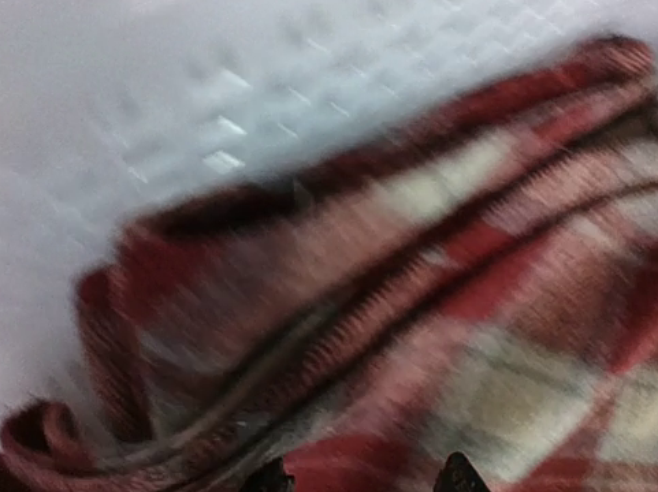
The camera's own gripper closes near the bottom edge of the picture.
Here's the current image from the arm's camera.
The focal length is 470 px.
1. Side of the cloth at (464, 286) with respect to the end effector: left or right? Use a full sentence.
In the photo, the cloth at (464, 286) is found to the right of the gripper.
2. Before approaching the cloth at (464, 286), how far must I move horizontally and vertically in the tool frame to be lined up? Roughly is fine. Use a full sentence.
Aligning the claw with the cloth at (464, 286) in the gripper's own frame takes 2 centimeters to the right and 3 centimeters up.
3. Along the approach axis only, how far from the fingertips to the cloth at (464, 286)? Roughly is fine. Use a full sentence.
In the pointing direction, the distance still to close between the jaws and the cloth at (464, 286) is 3 centimeters.
